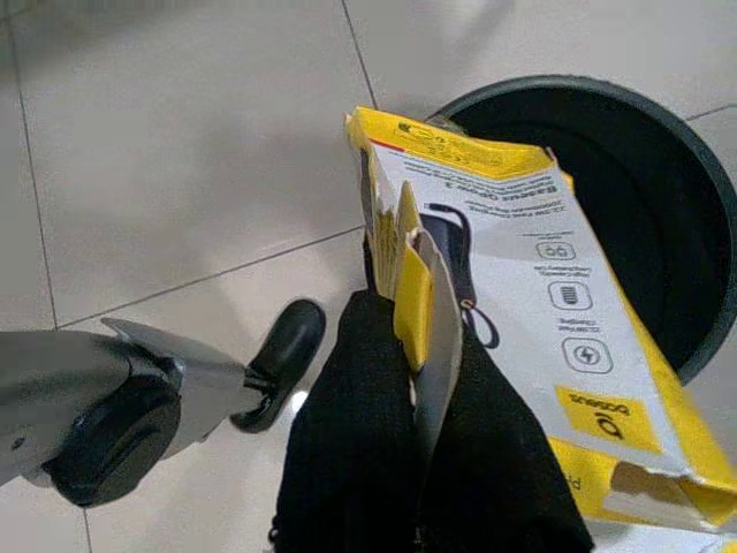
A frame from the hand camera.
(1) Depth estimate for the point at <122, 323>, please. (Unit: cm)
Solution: Relative to the camera, the point at <122, 323> sits at a depth of 33.8 centimeters.
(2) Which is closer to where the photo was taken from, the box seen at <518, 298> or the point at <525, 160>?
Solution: The nearer to the camera, of the box seen at <518, 298> and the point at <525, 160>, is the box seen at <518, 298>.
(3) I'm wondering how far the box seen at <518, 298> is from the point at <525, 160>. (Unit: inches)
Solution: The straight-line distance between the point at <525, 160> and the box seen at <518, 298> is 2.7 inches.
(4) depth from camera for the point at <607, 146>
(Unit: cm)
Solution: Measured from the camera, the point at <607, 146> is 35.7 centimeters away.
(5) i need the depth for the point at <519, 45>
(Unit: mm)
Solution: The depth of the point at <519, 45> is 581 millimeters.
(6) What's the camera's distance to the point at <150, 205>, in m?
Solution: The point at <150, 205> appears at a camera distance of 0.653 meters.
